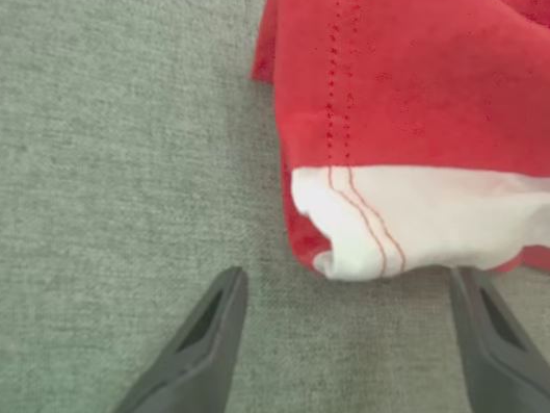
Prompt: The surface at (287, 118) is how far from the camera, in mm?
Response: 123 mm

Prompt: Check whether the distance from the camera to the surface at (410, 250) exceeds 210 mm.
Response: no

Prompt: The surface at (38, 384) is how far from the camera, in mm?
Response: 100 mm

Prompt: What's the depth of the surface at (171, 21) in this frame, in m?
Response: 0.153 m

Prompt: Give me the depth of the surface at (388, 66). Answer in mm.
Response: 124 mm

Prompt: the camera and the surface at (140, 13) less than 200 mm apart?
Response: yes

